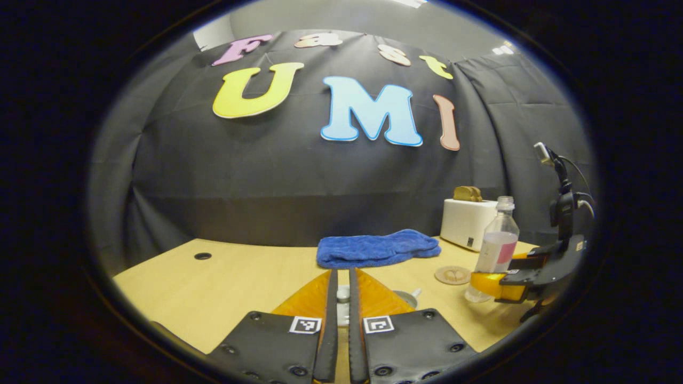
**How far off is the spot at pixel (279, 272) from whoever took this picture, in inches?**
Roughly 13.9 in.

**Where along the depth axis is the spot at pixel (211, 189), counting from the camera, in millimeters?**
458 mm, roughly.

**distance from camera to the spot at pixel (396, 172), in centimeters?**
57.6 cm or so.

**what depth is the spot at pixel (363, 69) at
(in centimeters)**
About 54.6 cm from the camera.

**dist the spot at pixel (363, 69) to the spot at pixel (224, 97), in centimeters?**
roughly 59.3 cm

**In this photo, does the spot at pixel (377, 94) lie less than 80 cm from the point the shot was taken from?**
Yes.

